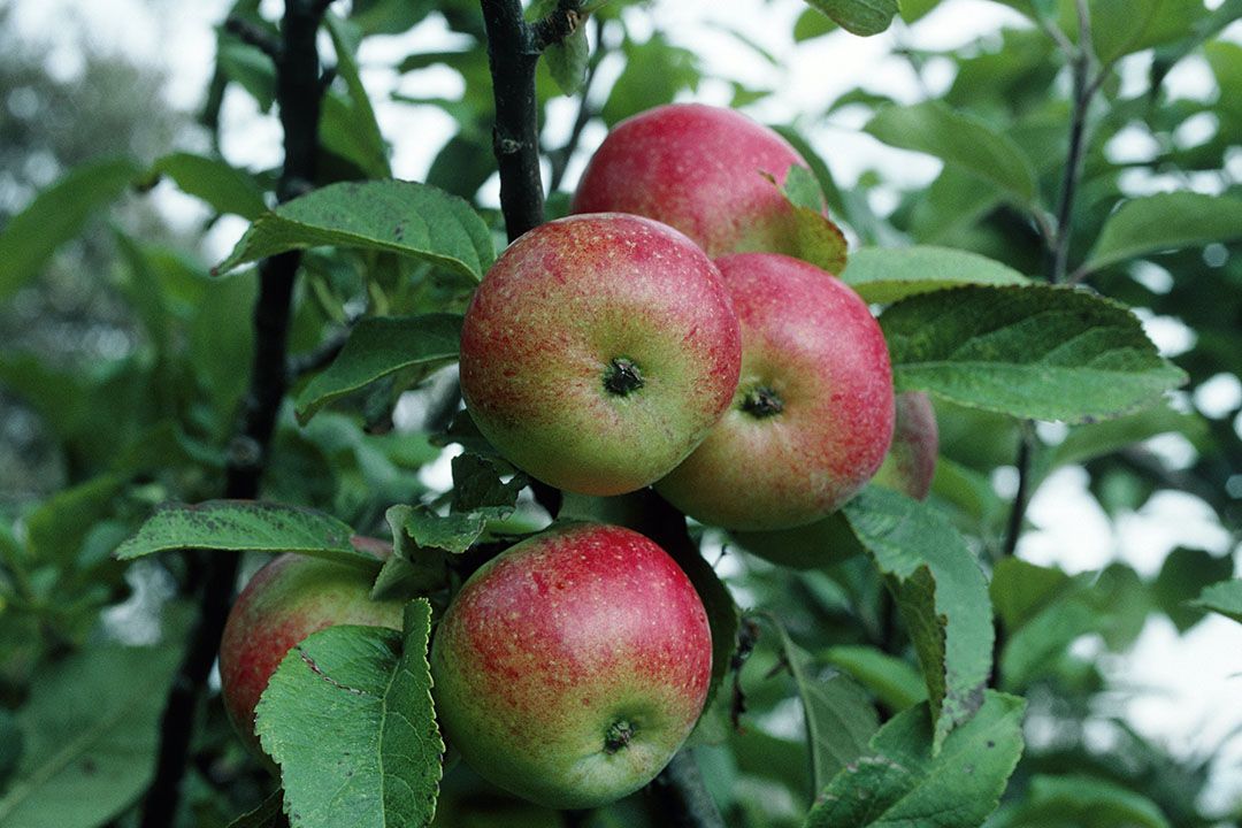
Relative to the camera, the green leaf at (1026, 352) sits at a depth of 0.503 m.
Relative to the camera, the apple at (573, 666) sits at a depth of 0.420 m.
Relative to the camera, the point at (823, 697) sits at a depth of 0.528 m.
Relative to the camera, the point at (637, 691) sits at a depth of 0.424 m.
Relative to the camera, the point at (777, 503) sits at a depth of 0.463 m.
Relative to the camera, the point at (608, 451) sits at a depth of 0.428 m.
